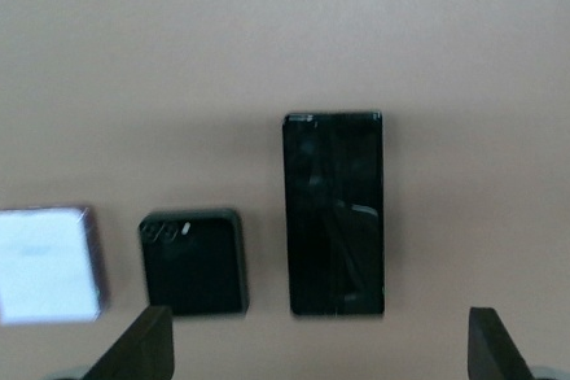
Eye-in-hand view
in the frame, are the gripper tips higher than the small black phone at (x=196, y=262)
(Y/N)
N
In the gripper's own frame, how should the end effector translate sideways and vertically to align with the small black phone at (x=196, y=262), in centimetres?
10.7 left; 5.5 down
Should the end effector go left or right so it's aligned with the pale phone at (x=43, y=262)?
left
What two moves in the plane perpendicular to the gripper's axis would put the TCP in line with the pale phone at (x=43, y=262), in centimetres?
22.0 left; 5.4 down
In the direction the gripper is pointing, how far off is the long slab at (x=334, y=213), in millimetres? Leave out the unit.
194
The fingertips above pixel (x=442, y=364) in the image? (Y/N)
Y
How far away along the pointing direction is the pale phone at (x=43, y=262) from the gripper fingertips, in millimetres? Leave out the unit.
202
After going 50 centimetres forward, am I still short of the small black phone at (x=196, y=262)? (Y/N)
N
